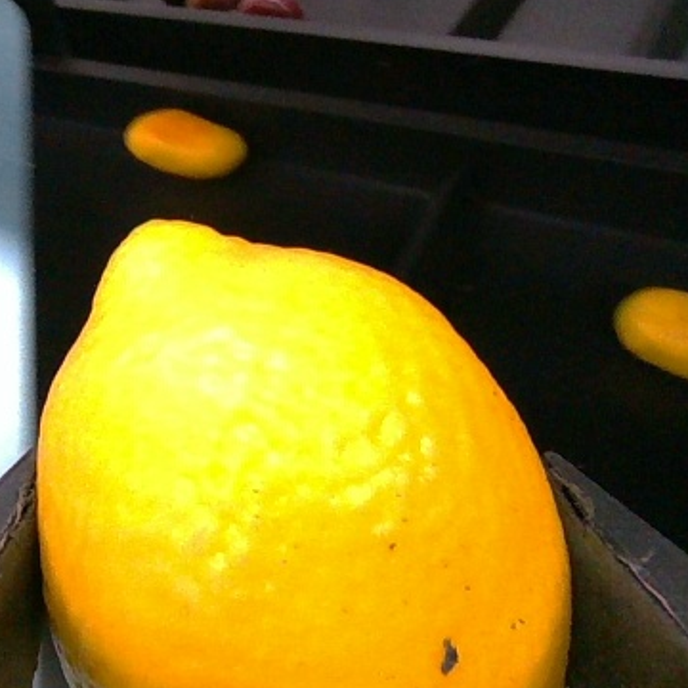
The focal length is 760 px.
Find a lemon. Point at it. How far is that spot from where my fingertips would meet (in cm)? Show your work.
Where the fingertips would meet: pixel (293, 480), depth ≈ 10.0 cm
Lemon: pixel (299, 509), depth ≈ 7.0 cm
Ahead = object depth − fingertip depth = 7.0 − 10.0 = -3.0 cm
Right of the fingertips ≈ -0.2 cm
Down from the fingertips ≈ -0.4 cm
Straight-line distance = √(ahead² + right² + down²) = √((-3.0)² + (-0.2)² + (-0.4)²) = 3.0 cm
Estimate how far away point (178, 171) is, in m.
0.750
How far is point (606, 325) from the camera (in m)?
0.568
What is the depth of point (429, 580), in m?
0.070
